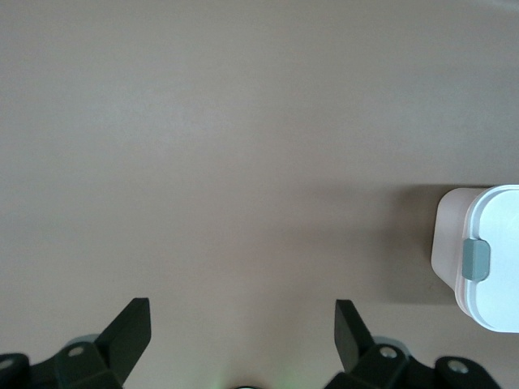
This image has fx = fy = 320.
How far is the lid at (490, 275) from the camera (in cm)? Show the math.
Real size ≈ 23.0 cm
Endpoints: (490, 189), (490, 328)
Size in pixels = 328 − 189 = 139 px
Distance = focal length × real size ÷ size in pixels = 320 × 23.0 ÷ 139 = 52.9 cm
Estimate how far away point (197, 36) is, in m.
0.593
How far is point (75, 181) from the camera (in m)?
0.633
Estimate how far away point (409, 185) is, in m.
0.640
